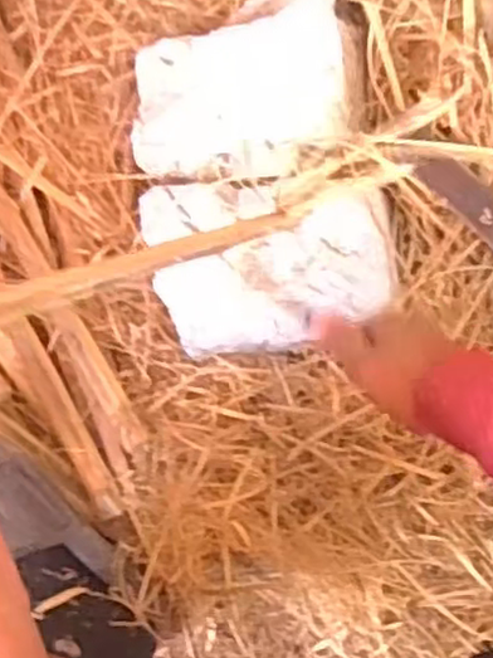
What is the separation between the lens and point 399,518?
69.2cm

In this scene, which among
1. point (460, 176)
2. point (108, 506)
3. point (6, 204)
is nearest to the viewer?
point (460, 176)

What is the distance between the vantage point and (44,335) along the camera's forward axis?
0.818 meters

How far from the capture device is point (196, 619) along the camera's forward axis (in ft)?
2.435

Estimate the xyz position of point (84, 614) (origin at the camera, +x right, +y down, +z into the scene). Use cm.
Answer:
(-13.8, 24.1, 69.1)

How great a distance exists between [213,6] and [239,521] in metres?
0.464

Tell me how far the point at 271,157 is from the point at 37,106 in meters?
0.273

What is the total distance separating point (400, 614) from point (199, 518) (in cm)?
19.0

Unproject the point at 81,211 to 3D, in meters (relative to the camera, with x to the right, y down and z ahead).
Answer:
(-0.151, -0.102, 0.829)

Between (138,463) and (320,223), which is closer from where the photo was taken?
(320,223)

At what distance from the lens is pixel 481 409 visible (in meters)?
0.450

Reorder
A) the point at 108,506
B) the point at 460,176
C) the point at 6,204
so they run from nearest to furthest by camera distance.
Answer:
1. the point at 460,176
2. the point at 108,506
3. the point at 6,204

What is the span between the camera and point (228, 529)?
2.127 feet

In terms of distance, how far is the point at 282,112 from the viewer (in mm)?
699

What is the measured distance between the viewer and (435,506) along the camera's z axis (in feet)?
2.260

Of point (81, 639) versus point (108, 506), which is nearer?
point (81, 639)

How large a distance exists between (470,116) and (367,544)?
13.81 inches

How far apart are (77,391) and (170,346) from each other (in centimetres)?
10.1

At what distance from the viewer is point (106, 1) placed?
0.850m

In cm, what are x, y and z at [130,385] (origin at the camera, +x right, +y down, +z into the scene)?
(-10.5, 5.4, 77.8)

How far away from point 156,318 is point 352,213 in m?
0.203

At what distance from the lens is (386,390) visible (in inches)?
20.21
